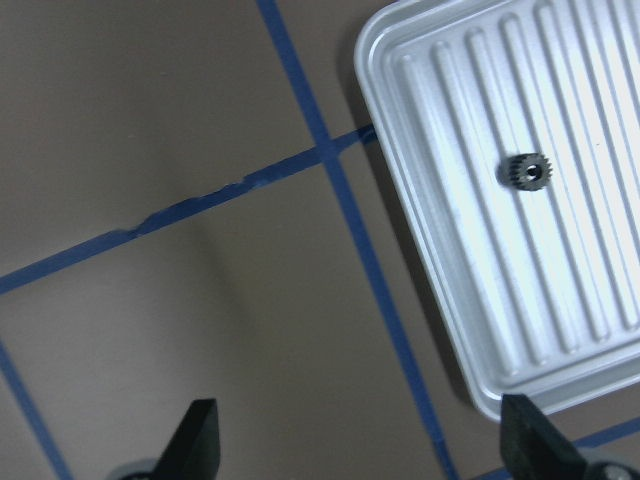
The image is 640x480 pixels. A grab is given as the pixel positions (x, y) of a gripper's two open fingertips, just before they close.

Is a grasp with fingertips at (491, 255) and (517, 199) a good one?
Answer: No

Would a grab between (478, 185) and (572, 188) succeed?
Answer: Yes

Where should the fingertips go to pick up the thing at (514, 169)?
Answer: [[491, 170], [562, 172]]

